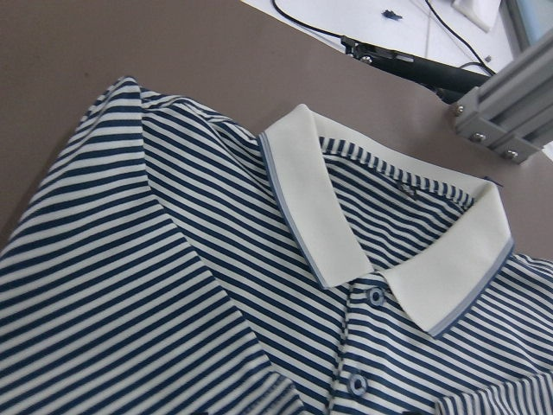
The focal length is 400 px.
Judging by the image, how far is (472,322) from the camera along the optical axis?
0.249 metres

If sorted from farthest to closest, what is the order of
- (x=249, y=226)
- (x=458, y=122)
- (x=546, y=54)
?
(x=458, y=122) > (x=546, y=54) > (x=249, y=226)

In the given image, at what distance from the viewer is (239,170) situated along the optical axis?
0.751ft

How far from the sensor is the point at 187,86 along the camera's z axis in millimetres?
248

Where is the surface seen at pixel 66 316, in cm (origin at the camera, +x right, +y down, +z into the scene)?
(-8.8, 4.4, 16.7)

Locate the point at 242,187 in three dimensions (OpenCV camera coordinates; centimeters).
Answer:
(-1.9, -1.3, 22.7)

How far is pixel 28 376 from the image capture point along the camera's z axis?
155 millimetres

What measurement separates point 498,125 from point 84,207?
283 mm

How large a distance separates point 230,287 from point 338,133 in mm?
122

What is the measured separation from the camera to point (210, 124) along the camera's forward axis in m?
0.232

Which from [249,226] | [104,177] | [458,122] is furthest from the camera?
[458,122]

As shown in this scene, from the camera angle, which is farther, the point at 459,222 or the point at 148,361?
the point at 459,222

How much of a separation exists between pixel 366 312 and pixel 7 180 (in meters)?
0.193

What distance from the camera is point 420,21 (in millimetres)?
560

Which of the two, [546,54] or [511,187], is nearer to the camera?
[546,54]

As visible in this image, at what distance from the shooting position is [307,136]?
242mm

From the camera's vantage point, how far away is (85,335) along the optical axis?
168 mm

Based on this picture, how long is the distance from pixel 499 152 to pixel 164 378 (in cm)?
29.3

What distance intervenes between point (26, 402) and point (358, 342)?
0.149 m

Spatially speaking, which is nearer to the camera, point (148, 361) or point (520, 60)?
point (148, 361)

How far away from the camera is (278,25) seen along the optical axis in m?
0.296

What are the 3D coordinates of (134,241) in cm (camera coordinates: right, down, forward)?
(-6.8, 1.5, 19.2)

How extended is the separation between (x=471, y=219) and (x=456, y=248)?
0.088 feet
